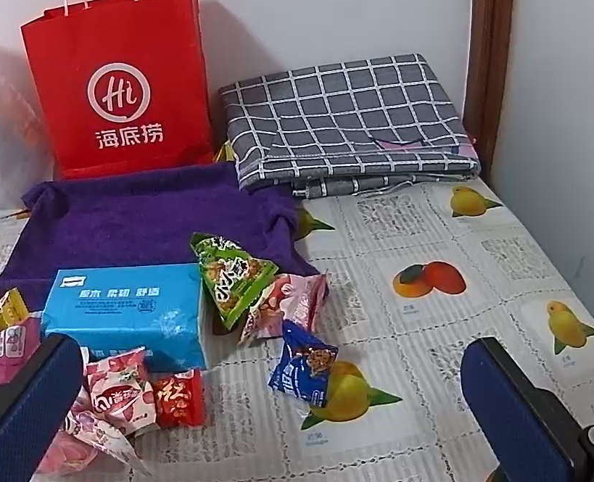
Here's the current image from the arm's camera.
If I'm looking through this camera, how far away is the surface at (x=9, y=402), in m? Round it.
0.07 meters.

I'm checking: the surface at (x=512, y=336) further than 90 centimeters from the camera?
No.

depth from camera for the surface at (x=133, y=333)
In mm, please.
352 millimeters.

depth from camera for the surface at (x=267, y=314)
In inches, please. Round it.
16 inches.

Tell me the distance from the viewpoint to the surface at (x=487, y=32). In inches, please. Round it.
25 inches.

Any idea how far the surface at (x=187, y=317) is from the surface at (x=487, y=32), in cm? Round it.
65 centimeters.

